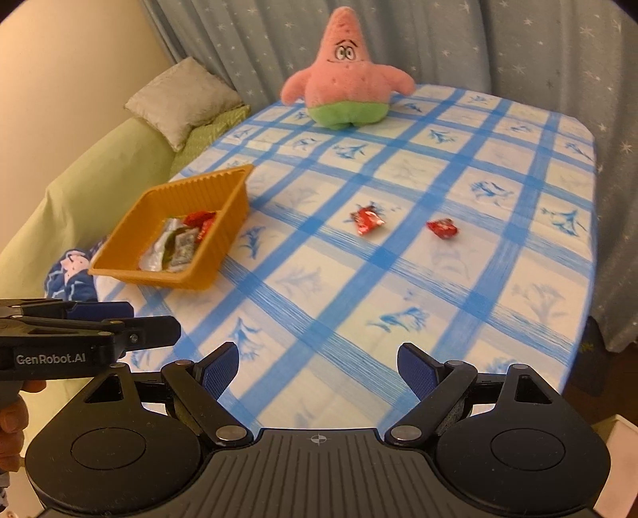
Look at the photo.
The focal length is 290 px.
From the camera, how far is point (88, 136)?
approximately 110.1cm

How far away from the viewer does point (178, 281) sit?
approximately 30.8cm

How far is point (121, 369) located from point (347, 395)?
approximately 20.6cm

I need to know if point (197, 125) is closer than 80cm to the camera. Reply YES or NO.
NO

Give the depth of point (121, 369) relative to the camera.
approximately 7.6cm

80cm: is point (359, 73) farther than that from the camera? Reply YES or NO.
NO

